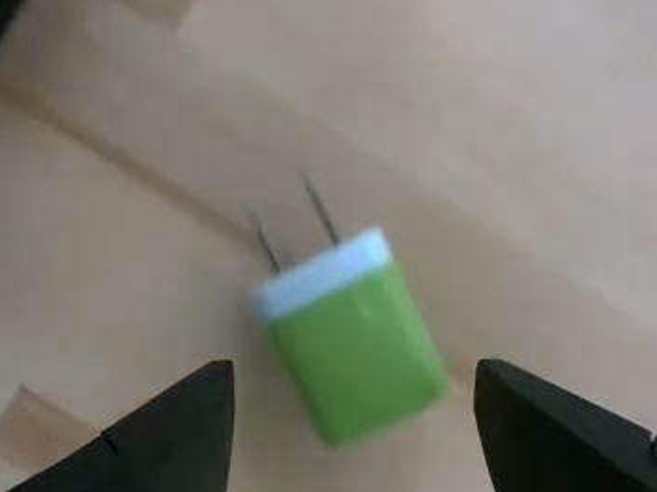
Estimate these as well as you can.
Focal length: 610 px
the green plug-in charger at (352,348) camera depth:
4.3 in
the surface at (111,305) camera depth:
5.4 in
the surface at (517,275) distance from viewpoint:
5.5 in
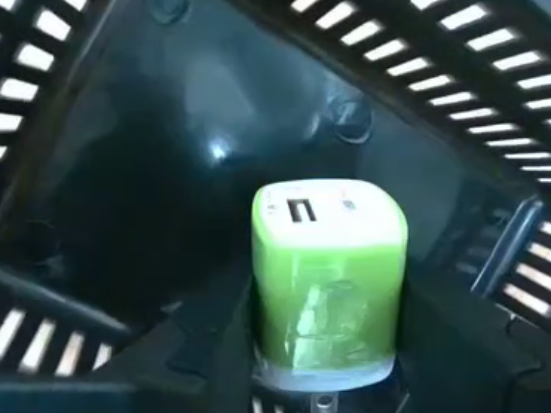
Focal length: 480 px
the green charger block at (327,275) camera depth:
3.3 in
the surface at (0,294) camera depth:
4.3 in
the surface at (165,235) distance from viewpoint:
4.7 in
